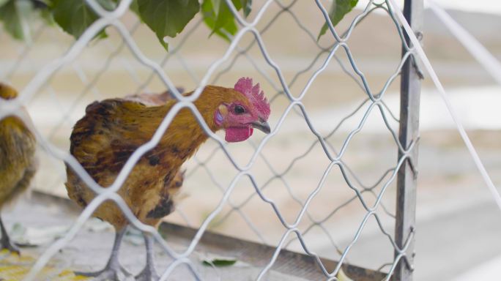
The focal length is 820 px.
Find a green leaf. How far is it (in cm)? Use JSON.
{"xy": [219, 261], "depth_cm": 122.1}
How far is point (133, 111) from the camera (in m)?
1.12
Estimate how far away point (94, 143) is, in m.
1.12
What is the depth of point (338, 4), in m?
1.03
